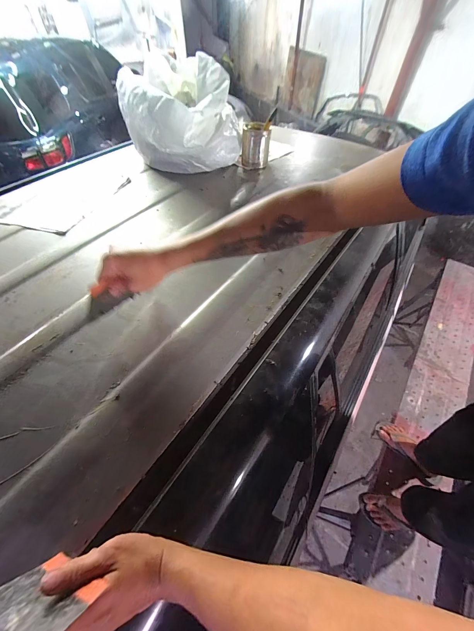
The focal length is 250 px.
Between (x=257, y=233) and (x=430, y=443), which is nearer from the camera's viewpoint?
(x=257, y=233)

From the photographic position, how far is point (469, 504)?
51.9 cm

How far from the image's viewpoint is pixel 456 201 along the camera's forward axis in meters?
0.214

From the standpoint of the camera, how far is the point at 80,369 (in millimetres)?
409

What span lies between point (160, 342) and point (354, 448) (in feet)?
6.825

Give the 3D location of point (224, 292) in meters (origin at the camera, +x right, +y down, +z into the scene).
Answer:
(-0.025, -0.048, 0.511)

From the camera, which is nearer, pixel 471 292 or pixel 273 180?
pixel 273 180

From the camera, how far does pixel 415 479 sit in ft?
3.170

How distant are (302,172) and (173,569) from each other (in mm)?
1031

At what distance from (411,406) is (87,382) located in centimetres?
132.9

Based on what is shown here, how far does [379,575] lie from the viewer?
2.683 feet

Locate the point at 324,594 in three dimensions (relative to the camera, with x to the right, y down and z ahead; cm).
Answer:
(6.3, 20.2, 17.8)

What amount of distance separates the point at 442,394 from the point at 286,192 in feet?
4.432

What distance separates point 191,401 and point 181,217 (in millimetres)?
511

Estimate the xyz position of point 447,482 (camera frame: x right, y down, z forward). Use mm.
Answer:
(799, 633, 931)

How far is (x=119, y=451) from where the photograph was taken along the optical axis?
13.86 inches

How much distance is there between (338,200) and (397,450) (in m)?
1.134

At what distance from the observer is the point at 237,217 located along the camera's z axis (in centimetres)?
34.9

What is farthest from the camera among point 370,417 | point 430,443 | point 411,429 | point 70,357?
point 370,417

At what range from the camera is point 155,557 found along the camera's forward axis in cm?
26.0

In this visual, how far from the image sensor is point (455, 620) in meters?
0.149

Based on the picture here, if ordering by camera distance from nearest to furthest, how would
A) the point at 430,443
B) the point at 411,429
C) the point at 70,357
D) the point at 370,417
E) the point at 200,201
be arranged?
the point at 70,357 < the point at 200,201 < the point at 430,443 < the point at 411,429 < the point at 370,417

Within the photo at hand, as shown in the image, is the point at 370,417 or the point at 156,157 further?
the point at 370,417
